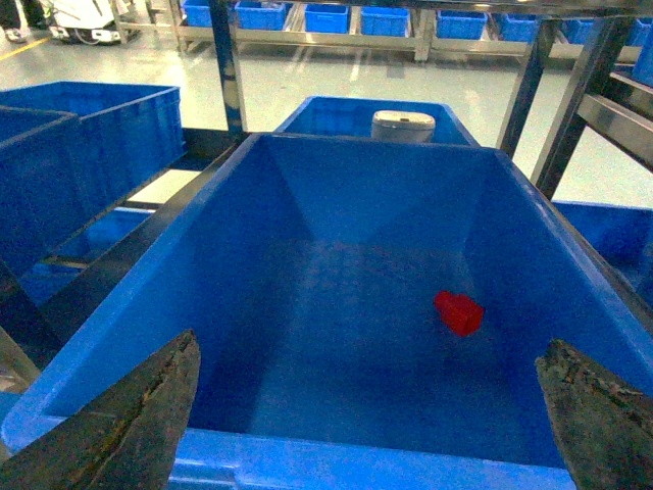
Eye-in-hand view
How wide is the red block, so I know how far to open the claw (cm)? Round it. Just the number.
5
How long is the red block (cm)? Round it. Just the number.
6
